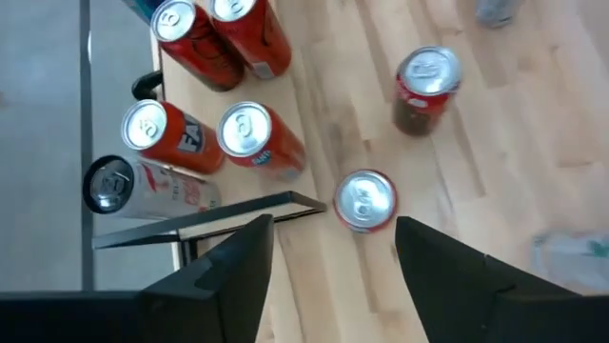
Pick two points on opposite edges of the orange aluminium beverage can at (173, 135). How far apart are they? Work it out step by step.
Physical span ≈ 5.7 cm
Edges: (166, 162), (181, 111)
Apparent span = sqrt((181 - 166)^2 + (162 - 111)^2) = 53 px
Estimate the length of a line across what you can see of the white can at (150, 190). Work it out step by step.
Physical span ≈ 15.2 cm
Edges: (84, 181), (219, 200)
Apparent span = sqrt((219 - 84)^2 + (200 - 181)^2) = 136 px
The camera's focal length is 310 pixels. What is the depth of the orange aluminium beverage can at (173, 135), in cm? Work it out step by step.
Depth = focal length * physical span / apparent span = 310 * 5.7 / 53 = 33.3 cm
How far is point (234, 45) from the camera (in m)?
0.353
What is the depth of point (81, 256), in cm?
150.7
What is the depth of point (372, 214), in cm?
29.2
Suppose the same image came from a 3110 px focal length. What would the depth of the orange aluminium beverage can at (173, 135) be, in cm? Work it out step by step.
Depth = focal length * physical span / apparent span = 3110 * 5.7 / 53 = 334.5 cm
